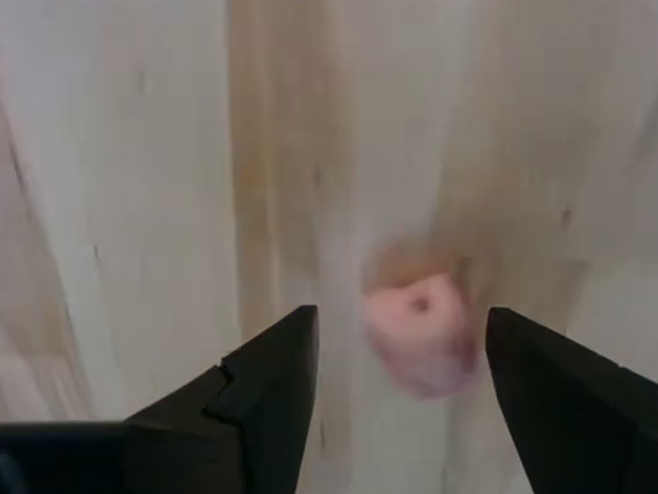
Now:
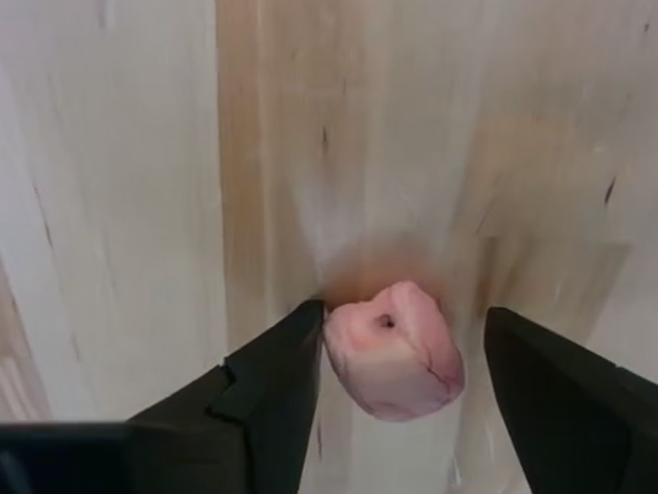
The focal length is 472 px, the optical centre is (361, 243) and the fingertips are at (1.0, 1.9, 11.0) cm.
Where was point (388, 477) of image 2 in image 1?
[388, 469]
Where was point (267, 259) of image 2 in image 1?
[273, 273]
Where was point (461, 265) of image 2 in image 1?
[440, 279]
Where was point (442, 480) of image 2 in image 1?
[438, 475]
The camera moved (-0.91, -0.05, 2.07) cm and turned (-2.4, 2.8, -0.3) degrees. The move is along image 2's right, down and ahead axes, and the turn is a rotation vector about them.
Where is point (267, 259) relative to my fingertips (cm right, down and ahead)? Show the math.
In image 1: (273, 273)
Lens distortion: small
With the camera's turn undone = (273, 273) rotated by (2.4, -2.8, 0.3) degrees = (249, 253)
Shift in x = 249 − 267 = -18 px
Pixels from centre = 249 − 361 = -112 px
Depth = (focal length × move right − pixels from centre × move ahead) / shift = (472 × (-0.91) − (-112) × 2.07) / (-18) = (-429.52 − (-231.84)) / (-18) = -197.68 / (-18) = 11.0 cm
Right of the camera = (x − centre x) × depth / focal length = (267 − 361) × 11.0 / 472 = -2.2 cm
Down from the camera = (y − centre y) × depth / focal length = (259 − 243) × 11.0 / 472 = 0.4 cm
Offset = (right, down, depth) − fingertips = (-2.2, 0.4, 11.0) − (1.0, 1.9, 11.0) = (-3.2, -1.5, 0.0) cm
Would closing now pinch that exact spot? maybe
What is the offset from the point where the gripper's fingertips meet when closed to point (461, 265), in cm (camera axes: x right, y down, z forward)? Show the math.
In image 1: (440, 279)
Lens distortion: small
With the camera's turn undone = (440, 279) rotated by (2.4, -2.8, 0.3) degrees = (416, 259)
Shift in x = 416 − 461 = -45 px
Pixels from centre = 416 − 361 = 55 px
Depth = (focal length × move right − pixels from centre × move ahead) / shift = (472 × (-0.91) − 55 × 2.07) / (-45) = (-429.52 − 113.85) / (-45) = -543.37 / (-45) = 12.1 cm
Right of the camera = (x − centre x) × depth / focal length = (461 − 361) × 12.1 / 472 = 2.6 cm
Down from the camera = (y − centre y) × depth / focal length = (265 − 243) × 12.1 / 472 = 0.6 cm
Offset = (right, down, depth) − fingertips = (2.6, 0.6, 12.1) − (1.0, 1.9, 11.0) = (1.6, -1.3, 1.1) cm
Would closing now pinch that exact spot? no
